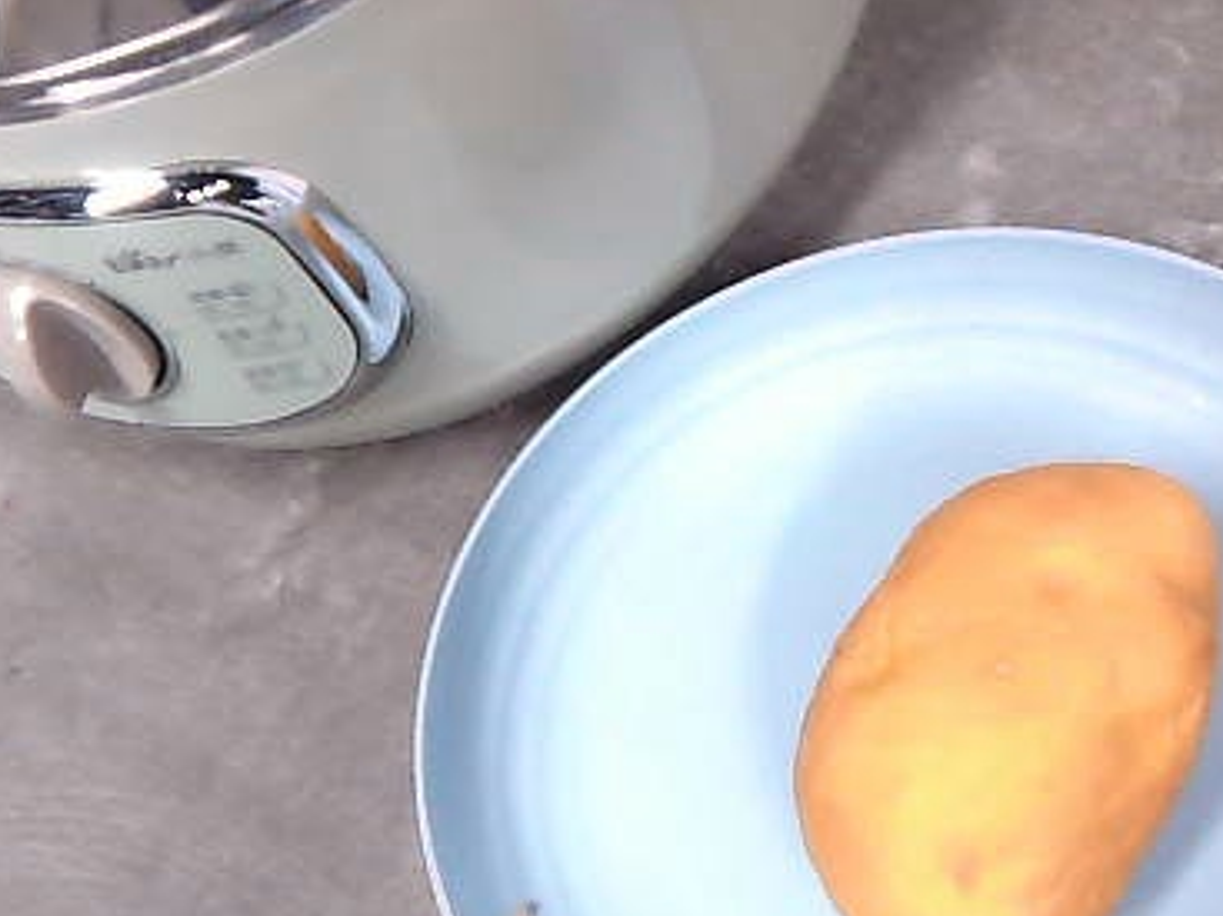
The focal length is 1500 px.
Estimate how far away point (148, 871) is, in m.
0.35
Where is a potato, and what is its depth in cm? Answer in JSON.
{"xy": [1008, 717], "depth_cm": 23.7}
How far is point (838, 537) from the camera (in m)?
0.32
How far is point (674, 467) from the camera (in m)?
0.33
